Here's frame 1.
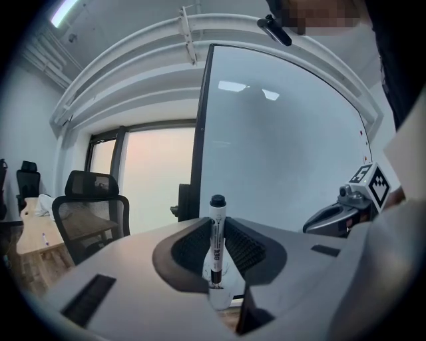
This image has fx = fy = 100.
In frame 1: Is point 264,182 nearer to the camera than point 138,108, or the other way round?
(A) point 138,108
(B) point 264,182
(B) point 264,182
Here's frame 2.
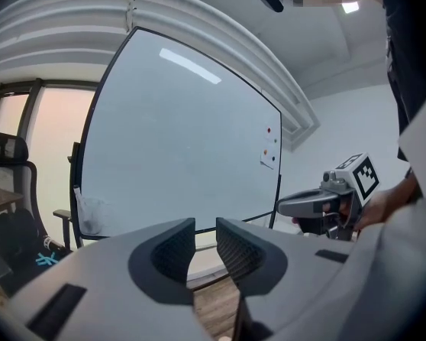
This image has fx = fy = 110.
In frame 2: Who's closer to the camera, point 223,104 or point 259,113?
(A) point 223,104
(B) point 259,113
(A) point 223,104
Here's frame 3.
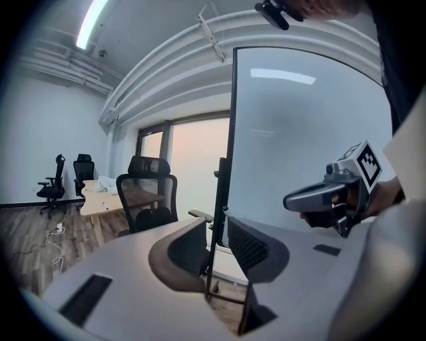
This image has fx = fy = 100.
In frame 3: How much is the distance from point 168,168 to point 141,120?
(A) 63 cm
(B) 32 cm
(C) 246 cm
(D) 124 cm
(D) 124 cm
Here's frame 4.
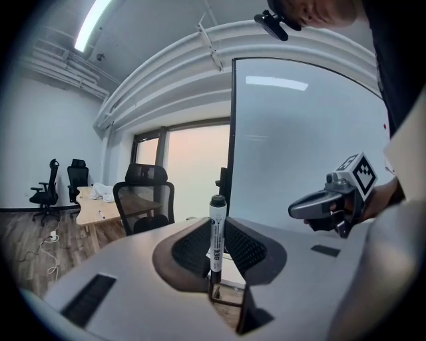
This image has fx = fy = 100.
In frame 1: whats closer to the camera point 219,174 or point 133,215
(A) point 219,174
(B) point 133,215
(A) point 219,174
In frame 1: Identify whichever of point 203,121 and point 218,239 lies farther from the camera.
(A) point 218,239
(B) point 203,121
(B) point 203,121
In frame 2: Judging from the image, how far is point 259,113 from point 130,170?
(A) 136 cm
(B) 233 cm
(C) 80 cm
(C) 80 cm
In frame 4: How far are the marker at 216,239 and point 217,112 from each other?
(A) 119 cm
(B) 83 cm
(A) 119 cm
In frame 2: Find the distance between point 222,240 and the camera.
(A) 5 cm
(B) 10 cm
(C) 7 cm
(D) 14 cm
(B) 10 cm
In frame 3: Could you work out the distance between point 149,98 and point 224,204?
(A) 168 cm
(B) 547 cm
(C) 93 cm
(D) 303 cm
(A) 168 cm
